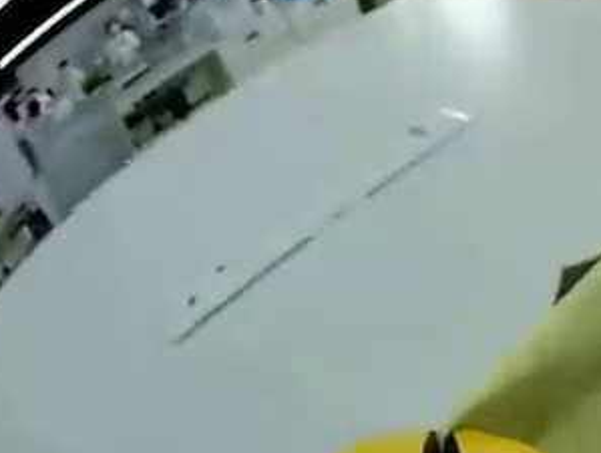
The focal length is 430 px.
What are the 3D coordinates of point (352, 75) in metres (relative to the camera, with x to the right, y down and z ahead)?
(0.061, -0.203, 0.551)

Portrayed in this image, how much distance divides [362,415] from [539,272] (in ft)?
0.371

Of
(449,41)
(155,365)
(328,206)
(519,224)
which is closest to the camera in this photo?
(519,224)

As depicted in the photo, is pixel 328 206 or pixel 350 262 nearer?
pixel 350 262

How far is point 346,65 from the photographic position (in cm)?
60.4

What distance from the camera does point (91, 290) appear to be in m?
0.448

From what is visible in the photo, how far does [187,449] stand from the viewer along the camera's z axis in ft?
0.713

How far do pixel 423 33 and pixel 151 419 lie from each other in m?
0.599

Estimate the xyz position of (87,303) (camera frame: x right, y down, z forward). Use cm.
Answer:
(-24.6, 7.7, 43.2)

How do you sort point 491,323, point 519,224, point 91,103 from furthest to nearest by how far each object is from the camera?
point 91,103 > point 519,224 > point 491,323

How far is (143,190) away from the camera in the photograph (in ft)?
2.006

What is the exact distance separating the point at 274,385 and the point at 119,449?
13.3 cm

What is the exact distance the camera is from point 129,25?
538.6cm

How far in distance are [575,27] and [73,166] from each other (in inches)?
65.11

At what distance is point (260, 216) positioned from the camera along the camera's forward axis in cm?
36.5

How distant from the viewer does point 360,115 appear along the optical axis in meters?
0.431

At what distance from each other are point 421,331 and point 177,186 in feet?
1.356

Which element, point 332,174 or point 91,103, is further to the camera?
point 91,103

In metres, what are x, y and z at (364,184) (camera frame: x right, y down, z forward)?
(0.049, -0.032, 0.325)

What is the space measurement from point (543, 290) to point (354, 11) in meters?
2.314

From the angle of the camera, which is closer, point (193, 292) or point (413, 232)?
point (413, 232)

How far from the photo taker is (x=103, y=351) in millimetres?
342

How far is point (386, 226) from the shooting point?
275 millimetres
